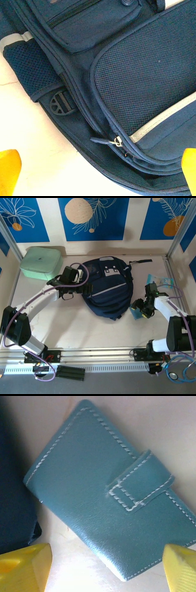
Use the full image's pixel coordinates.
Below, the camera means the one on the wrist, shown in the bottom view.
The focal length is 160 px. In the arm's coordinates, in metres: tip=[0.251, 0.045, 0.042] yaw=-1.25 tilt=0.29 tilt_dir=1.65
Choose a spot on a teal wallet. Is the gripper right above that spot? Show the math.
Teal wallet: pixel (114, 502)
Spot straight below the gripper: (113, 537)
Offset right in the image ≈ 0.000 m
Offset up in the image ≈ 0.025 m
Image right, in the arm's axes = (cos(yaw), sin(yaw)) = (cos(-1.25), sin(-1.25)) = (0.315, -0.949)
Image up, in the arm's axes = (-sin(yaw), cos(yaw)) = (0.949, 0.315)
Move = offset right · image right + offset up · image up = 0.000 · (0.315, -0.949) + 0.025 · (0.949, 0.315) = (0.024, 0.008) m
Target = tip + move = (0.251, 0.045) + (0.024, 0.008) = (0.275, 0.053) m
Distance to move = √(0.024² + 0.008²) = 0.025 m
Lined up (within 0.02 m)? 0.025 ≥ 0.02, so no
